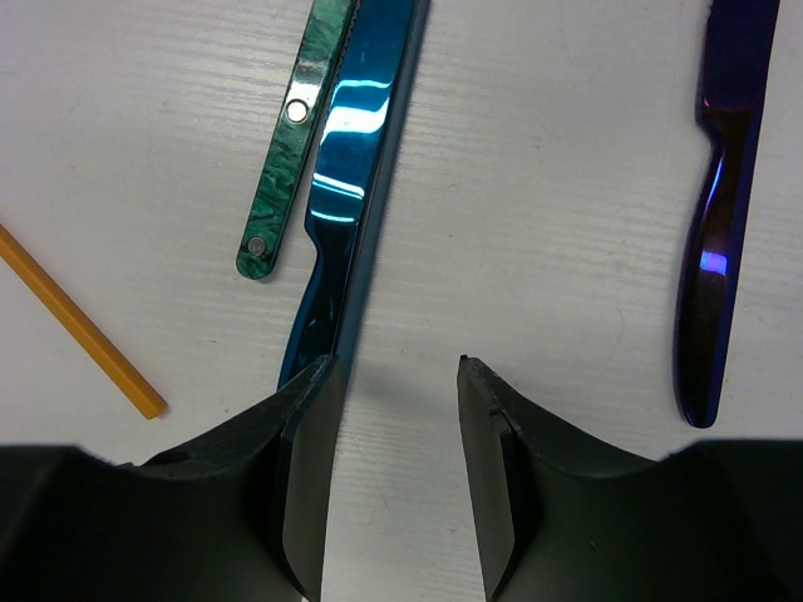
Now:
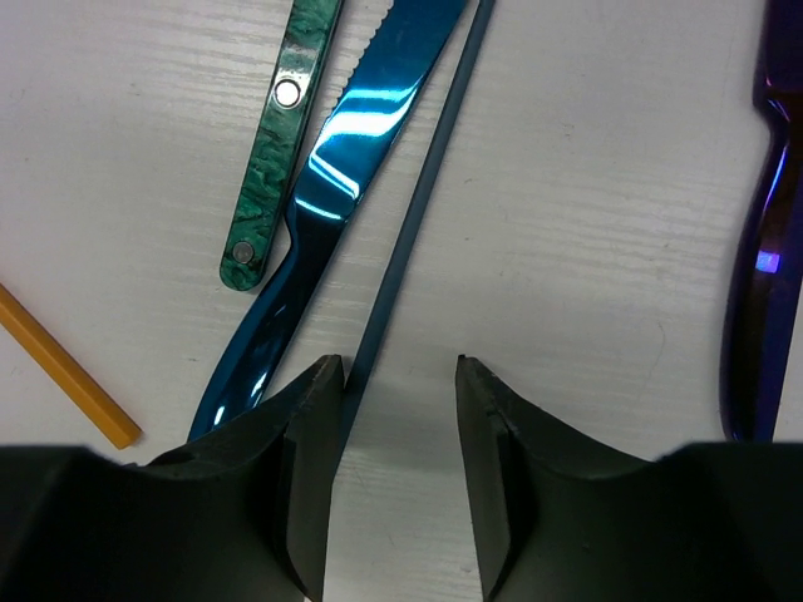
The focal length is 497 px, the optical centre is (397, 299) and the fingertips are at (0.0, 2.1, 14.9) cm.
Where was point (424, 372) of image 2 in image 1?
[415, 351]
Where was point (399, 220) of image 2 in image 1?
[394, 220]
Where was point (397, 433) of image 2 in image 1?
[391, 406]
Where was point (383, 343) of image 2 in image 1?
[379, 326]
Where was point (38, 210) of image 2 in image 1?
[82, 211]
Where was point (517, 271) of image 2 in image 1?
[495, 264]
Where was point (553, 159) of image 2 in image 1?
[525, 167]
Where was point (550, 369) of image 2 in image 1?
[524, 349]
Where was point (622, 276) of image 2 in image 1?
[586, 268]
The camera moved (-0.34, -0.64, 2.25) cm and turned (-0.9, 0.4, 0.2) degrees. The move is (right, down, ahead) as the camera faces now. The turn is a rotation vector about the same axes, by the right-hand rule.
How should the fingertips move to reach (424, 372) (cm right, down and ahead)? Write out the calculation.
Same point in image 1: (415, 351)
Lens distortion: small
Corrected for the turn = (415, 351) rotated by (0.9, -0.4, -0.2) degrees = (412, 343)
Disparity in y = 343 - 372 = -29 px
Pixels from centre = 343 - 299 = 44 px
Depth = (focal length * move down - pixels from centre * move ahead) / disparity = (497 * (-0.64) - 44 * 2.25) / (-29) = (-318.08 - 99) / (-29) = -417.08 / (-29) = 14.4 cm
Right of the camera = (x - centre x) * depth / focal length = (424 - 397) * 14.4 / 497 = 0.8 cm
Down from the camera = (y - centre y) * depth / focal length = (372 - 299) * 14.4 / 497 = 2.1 cm
Offset = (right, down, depth) - fingertips = (0.8, 2.1, 14.4) - (0.0, 2.1, 14.9) = (0.8, 0.0, -0.5) cm
Between the fingers? yes
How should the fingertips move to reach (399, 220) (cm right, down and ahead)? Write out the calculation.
Same point in image 1: (394, 220)
Lens distortion: small
Corrected for the turn = (394, 220) rotated by (0.9, -0.4, -0.2) degrees = (390, 212)
Disparity in x = 390 - 399 = -9 px, too small to triangulate
Depth ~ 14.4 cm
Right of the camera = (x - centre x) * depth / focal length = (399 - 397) * 14.4 / 497 = 0.1 cm
Down from the camera = (y - centre y) * depth / focal length = (220 - 299) * 14.4 / 497 = -2.3 cm
Offset = (right, down, depth) - fingertips = (0.1, -2.3, 14.4) - (0.0, 2.1, 14.9) = (0.1, -4.4, -0.5) cm
Between the fingers? no
